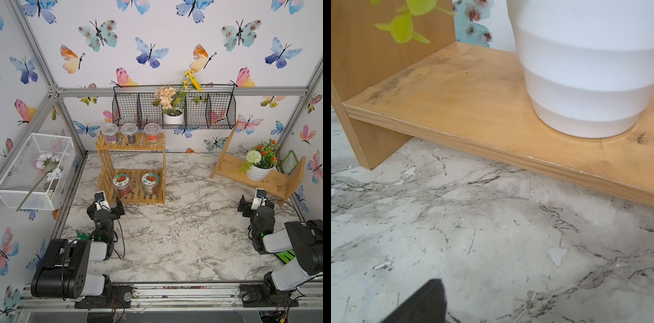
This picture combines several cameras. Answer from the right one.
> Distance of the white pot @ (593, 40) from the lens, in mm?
120 mm
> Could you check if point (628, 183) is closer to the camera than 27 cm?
Yes
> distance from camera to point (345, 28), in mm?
221 mm
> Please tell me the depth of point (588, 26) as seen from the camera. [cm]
11.6 cm
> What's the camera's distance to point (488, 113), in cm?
21.4 cm
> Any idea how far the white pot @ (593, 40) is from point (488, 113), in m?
0.110 m
